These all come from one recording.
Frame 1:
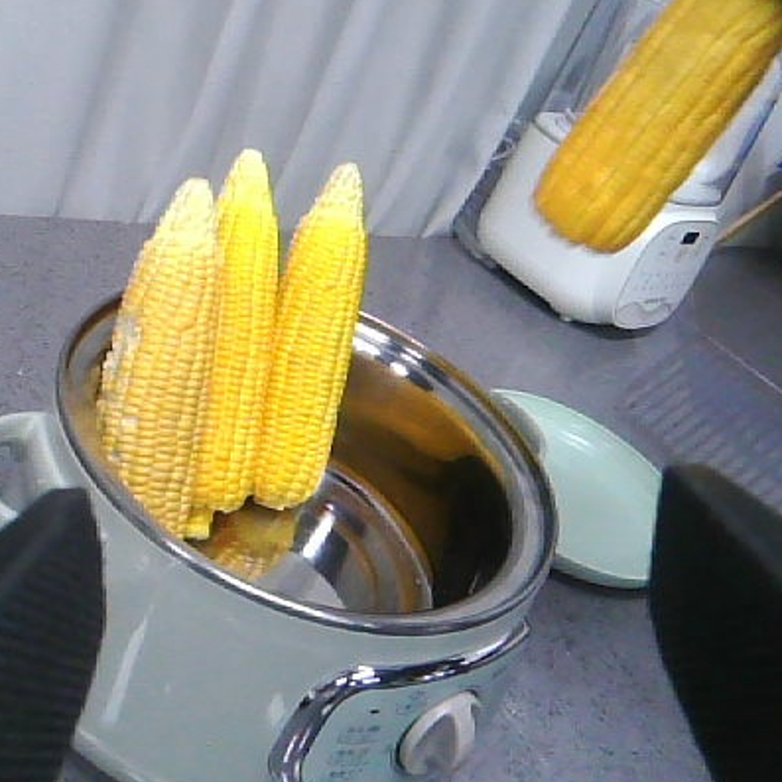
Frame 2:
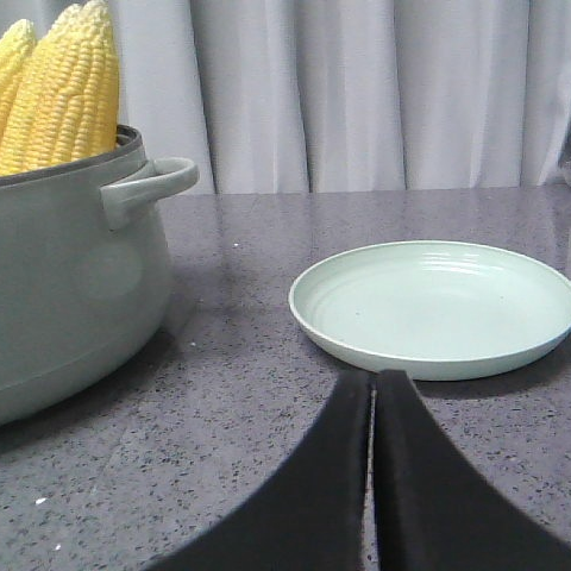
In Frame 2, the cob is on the left.
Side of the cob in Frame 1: right.
